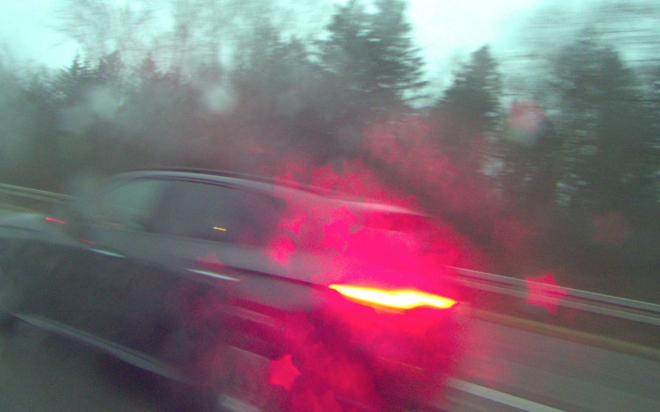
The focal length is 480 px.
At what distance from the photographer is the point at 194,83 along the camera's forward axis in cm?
1936

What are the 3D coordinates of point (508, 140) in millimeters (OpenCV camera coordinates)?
(5326, -1886, 14799)

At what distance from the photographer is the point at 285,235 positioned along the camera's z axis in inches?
121

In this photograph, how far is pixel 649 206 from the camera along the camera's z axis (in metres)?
27.3

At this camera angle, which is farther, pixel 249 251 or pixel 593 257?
pixel 593 257

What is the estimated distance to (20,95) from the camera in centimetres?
2764

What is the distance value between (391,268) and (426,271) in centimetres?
17

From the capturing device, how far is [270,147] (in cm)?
4506

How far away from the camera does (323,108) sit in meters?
67.4

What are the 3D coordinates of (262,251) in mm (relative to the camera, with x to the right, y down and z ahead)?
(-413, 263, 2867)

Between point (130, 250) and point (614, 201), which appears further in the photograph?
point (614, 201)

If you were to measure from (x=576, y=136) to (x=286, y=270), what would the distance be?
32.5m

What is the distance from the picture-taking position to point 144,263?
2.97 metres

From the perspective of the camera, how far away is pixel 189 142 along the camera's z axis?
2010 centimetres

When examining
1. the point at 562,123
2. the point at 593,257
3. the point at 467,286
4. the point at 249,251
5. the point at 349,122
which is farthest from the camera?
the point at 349,122

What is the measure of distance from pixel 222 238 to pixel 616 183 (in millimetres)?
28489

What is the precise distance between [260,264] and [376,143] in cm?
3393

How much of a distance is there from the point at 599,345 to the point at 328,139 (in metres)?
60.9

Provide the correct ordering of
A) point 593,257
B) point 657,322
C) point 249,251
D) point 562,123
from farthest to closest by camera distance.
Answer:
point 562,123, point 593,257, point 657,322, point 249,251

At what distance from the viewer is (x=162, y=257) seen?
307cm

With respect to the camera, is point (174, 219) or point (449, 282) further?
point (174, 219)

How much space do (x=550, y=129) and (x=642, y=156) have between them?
13903 mm

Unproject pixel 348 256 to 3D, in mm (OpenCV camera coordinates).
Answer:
(87, 246, 2445)
